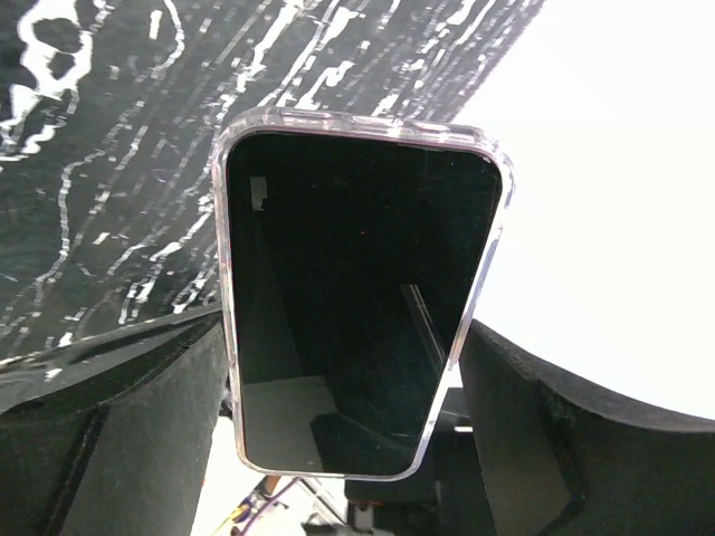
the dark-screened phone at pixel (358, 290) observed depth = 12.6 centimeters
the spot at pixel (648, 163) depth from viewpoint = 60.4 centimeters
range the spot at pixel (268, 80) to the dark-screened phone at pixel (358, 290) = 16.9 centimeters
depth margin the spot at pixel (520, 195) over the spot at pixel (463, 226) = 53.6 centimeters
the spot at pixel (435, 201)-the spot at pixel (527, 457) closer to camera = the spot at pixel (527, 457)
